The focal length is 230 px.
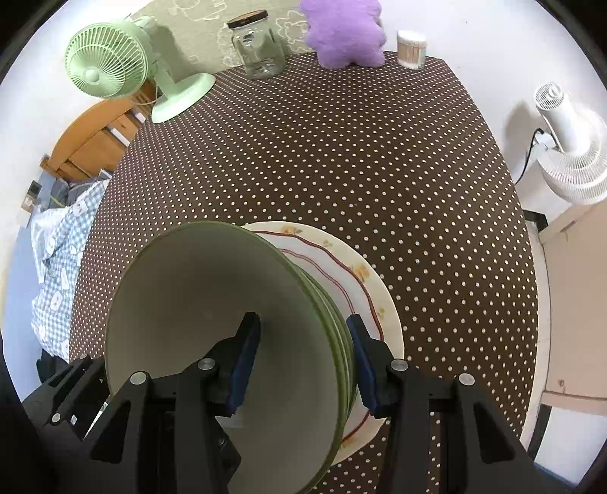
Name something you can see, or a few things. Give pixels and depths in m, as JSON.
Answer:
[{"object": "flowered plate", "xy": [364, 281], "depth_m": 0.149}]

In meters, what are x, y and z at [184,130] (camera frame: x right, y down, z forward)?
(-0.208, -0.229, 0.331)

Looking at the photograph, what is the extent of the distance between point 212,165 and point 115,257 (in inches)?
8.05

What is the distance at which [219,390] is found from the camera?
6.5 centimetres

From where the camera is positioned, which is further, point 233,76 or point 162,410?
point 233,76

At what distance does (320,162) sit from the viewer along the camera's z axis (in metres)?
0.24

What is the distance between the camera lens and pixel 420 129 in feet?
0.77

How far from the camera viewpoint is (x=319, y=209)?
22.4 centimetres

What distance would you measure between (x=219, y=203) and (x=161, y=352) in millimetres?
185

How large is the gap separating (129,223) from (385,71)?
0.49 m

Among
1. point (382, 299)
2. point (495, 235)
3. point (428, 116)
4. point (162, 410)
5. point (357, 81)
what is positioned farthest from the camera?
point (357, 81)

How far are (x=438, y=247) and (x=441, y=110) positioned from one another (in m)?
0.22

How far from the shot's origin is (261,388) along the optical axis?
11.3cm

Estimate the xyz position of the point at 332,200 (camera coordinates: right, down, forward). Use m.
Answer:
(0.030, -0.059, 0.225)

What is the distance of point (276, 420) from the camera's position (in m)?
0.10

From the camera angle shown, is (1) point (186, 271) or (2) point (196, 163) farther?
(2) point (196, 163)

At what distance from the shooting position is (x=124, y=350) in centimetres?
9.5

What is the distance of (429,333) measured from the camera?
0.556 feet
